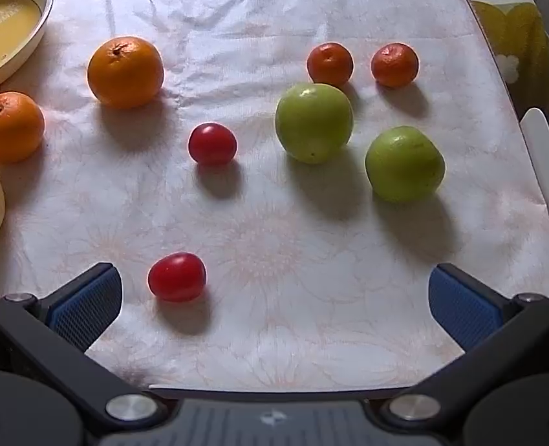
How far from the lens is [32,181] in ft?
1.081

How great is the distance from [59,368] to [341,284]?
0.245m

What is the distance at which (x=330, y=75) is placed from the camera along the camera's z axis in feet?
1.180

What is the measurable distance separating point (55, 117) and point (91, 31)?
103 millimetres

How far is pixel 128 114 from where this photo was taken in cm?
35.8

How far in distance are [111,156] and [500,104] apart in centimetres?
31.3

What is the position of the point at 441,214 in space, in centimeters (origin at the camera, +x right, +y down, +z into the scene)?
(11.6, -0.4, 32.2)

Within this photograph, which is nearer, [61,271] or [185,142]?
[61,271]

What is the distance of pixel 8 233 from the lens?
309 millimetres

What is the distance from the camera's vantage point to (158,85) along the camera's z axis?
350 millimetres

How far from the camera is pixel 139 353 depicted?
275 millimetres

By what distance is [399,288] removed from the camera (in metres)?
0.298

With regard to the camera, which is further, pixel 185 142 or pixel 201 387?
pixel 185 142

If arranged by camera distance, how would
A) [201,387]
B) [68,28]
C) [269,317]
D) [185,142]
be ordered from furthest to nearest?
[68,28]
[185,142]
[269,317]
[201,387]

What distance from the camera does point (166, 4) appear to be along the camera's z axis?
0.419 meters

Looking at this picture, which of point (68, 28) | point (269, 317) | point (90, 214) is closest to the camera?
point (269, 317)

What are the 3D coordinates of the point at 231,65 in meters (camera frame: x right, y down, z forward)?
(-0.036, -0.130, 0.385)

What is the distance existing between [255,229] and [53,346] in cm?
24.7

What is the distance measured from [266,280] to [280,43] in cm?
21.5

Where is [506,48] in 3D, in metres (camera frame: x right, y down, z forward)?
(0.361, -0.258, 0.647)

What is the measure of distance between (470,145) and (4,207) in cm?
34.6

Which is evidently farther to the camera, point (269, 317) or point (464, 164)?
point (464, 164)

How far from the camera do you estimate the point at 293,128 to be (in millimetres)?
312
